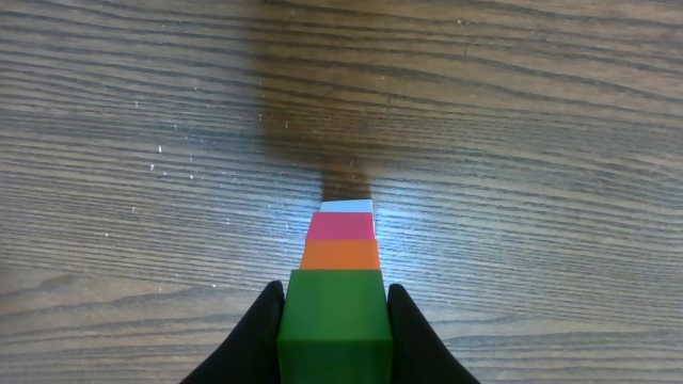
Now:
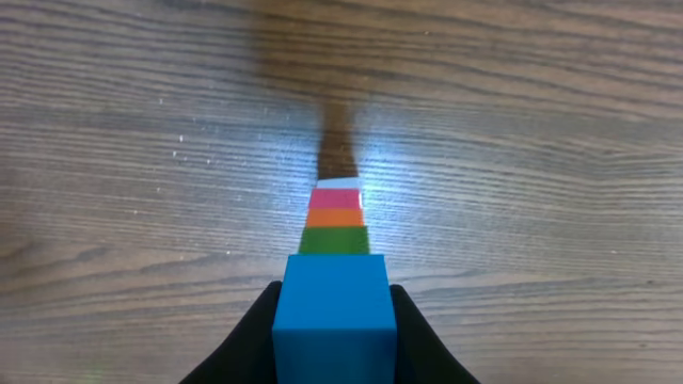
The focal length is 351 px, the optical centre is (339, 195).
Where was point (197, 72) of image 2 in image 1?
[179, 69]
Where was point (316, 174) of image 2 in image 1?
[320, 195]
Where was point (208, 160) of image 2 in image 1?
[191, 175]
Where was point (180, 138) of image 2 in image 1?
[159, 148]
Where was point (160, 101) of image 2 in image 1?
[135, 105]
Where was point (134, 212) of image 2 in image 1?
[106, 235]
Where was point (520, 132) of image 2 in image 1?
[575, 147]
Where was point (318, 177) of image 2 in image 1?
[322, 199]
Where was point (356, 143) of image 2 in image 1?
[370, 158]
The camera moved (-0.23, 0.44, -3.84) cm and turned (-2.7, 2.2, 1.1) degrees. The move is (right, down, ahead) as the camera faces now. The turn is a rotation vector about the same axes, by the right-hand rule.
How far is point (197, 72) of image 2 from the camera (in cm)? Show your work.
Same point in image 1: (179, 69)
Lens distortion: small
Without the rotation = (179, 69) rotated by (2.7, -2.2, -1.1) degrees = (157, 51)
Shift in x = 157 − 197 = -40 px
Pixels from centre = 157 − 339 = -182 px
Depth = (focal length × move right − pixels from centre × move ahead) / shift = (351 × (-0.23) − (-182) × (-3.84)) / (-40) = (-80.73 − 698.88) / (-40) = -779.61 / (-40) = 19.5 cm
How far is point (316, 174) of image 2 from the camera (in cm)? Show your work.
Same point in image 1: (320, 195)
Lens distortion: small
Without the rotation = (320, 195) rotated by (2.7, -2.2, -1.1) degrees = (306, 179)
Shift in x = 306 − 316 = -10 px
Pixels from centre = 306 − 339 = -33 px
Depth = (focal length × move right − pixels from centre × move ahead) / shift = (351 × (-0.23) − (-33) × (-3.84)) / (-10) = (-80.73 − 126.72) / (-10) = -207.45 / (-10) = 20.7 cm
